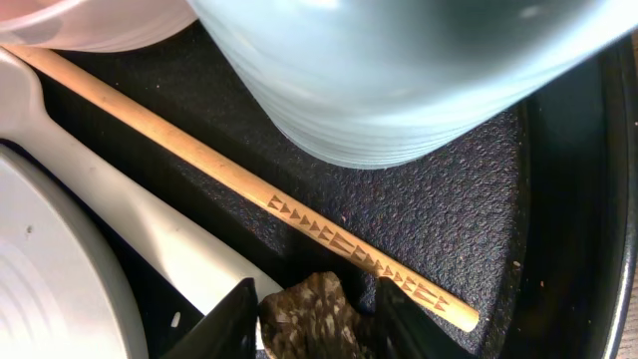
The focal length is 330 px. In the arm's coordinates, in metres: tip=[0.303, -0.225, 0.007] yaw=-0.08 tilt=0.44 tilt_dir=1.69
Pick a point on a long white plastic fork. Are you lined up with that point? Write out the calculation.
Long white plastic fork: at (131, 229)
Going straight down, the gripper lands at: (316, 295)
Gap right in the image ≈ -0.062 m
Gap up in the image ≈ 0.016 m
Image right, in the arm's axes = (cos(yaw), sin(yaw)) = (cos(-0.08), sin(-0.08)) = (0.997, -0.080)
Image up, in the arm's axes = (-sin(yaw), cos(yaw)) = (0.080, 0.997)
Move = gap right · image right + gap up · image up = -0.062 · (0.997, -0.080) + 0.016 · (0.080, 0.997) = (-0.061, 0.021) m
Target = tip + move = (0.303, -0.225) + (-0.061, 0.021) = (0.242, -0.204) m
Length of the move = √((-0.061)² + 0.021²) = 0.065 m
Lined up (within 0.02 m)? 0.065 ≥ 0.02, so no
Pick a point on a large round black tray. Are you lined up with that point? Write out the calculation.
Large round black tray: at (469, 189)
Going straight down, the gripper lands at: (316, 295)
Gap right in the image ≈ 0.047 m
Gap up in the image ≈ 0.031 m
Image right, in the arm's axes = (cos(yaw), sin(yaw)) = (cos(-0.08), sin(-0.08)) = (0.997, -0.080)
Image up, in the arm's axes = (-sin(yaw), cos(yaw)) = (0.080, 0.997)
Move = gap right · image right + gap up · image up = 0.047 · (0.997, -0.080) + 0.031 · (0.080, 0.997) = (0.049, 0.027) m
Target = tip + move = (0.303, -0.225) + (0.049, 0.027) = (0.352, -0.198) m
Length of the move = √(0.049² + 0.027²) = 0.056 m
Lined up (within 0.02 m)? 0.056 ≥ 0.02, so no
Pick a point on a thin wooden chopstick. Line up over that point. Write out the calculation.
Thin wooden chopstick: at (298, 215)
Going straight down, the gripper lands at: (316, 295)
Gap right in the image ≈ -0.008 m
Gap up in the image ≈ 0.021 m
Image right, in the arm's axes = (cos(yaw), sin(yaw)) = (cos(-0.08), sin(-0.08)) = (0.997, -0.080)
Image up, in the arm's axes = (-sin(yaw), cos(yaw)) = (0.080, 0.997)
Move = gap right · image right + gap up · image up = -0.008 · (0.997, -0.080) + 0.021 · (0.080, 0.997) = (-0.006, 0.022) m
Target = tip + move = (0.303, -0.225) + (-0.006, 0.022) = (0.297, -0.203) m
Length of the move = √((-0.006)² + 0.022²) = 0.023 m
Lined up to begin with (within 0.02 m)? 0.023 ≥ 0.02, so no
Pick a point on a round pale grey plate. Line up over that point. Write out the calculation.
Round pale grey plate: at (50, 289)
Going straight down, the gripper lands at: (316, 295)
Gap right in the image ≈ -0.096 m
Gap up in the image ≈ -0.007 m
Image right, in the arm's axes = (cos(yaw), sin(yaw)) = (cos(-0.08), sin(-0.08)) = (0.997, -0.080)
Image up, in the arm's axes = (-sin(yaw), cos(yaw)) = (0.080, 0.997)
Move = gap right · image right + gap up · image up = -0.096 · (0.997, -0.080) + (-0.007) · (0.080, 0.997) = (-0.096, 0.001) m
Target = tip + move = (0.303, -0.225) + (-0.096, 0.001) = (0.207, -0.224) m
Length of the move = √((-0.096)² + 0.001²) = 0.096 m
Lined up to begin with (within 0.02 m)? 0.096 ≥ 0.02, so no
